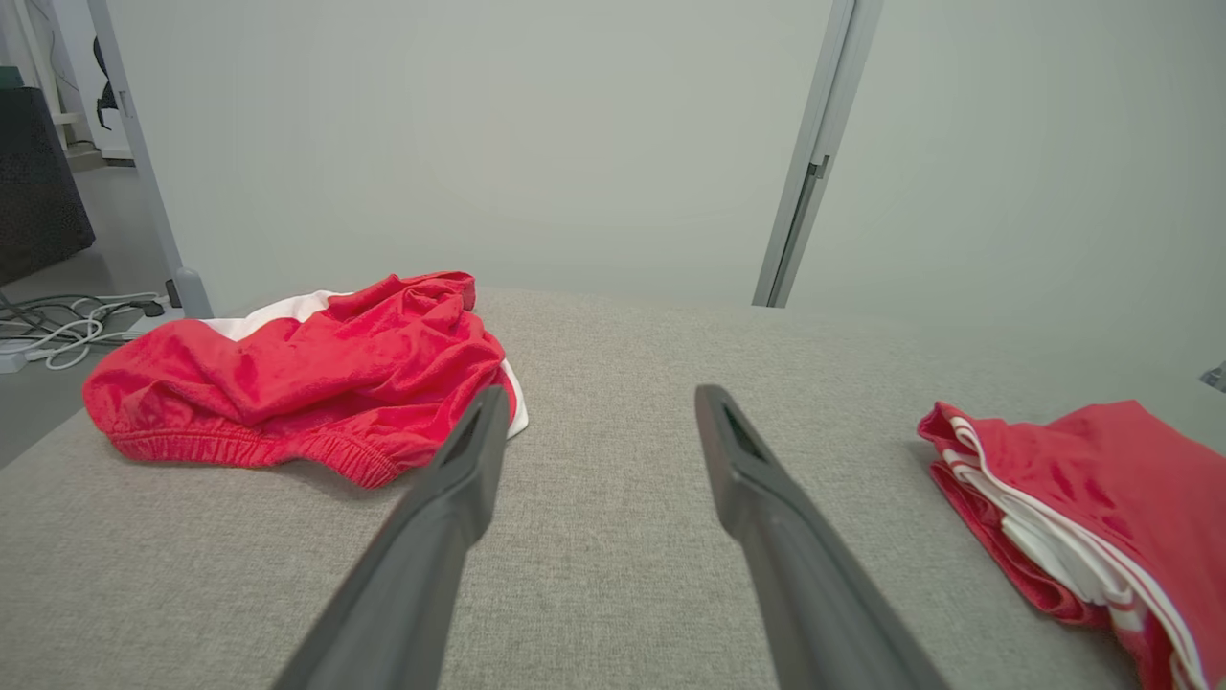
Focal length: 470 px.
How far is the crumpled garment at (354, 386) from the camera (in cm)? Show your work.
Physical size ≈ 21.1 cm
Edge pixels: (109, 439), (504, 355)
Size in the image = √((504 − 109)² + (439 − 355)²) = 404 px
Distance = focal length × physical size ÷ size in the image = 470 × 21.1 ÷ 404 = 24.5 cm
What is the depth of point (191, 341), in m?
0.276
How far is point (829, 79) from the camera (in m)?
0.668
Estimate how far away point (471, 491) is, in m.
0.078
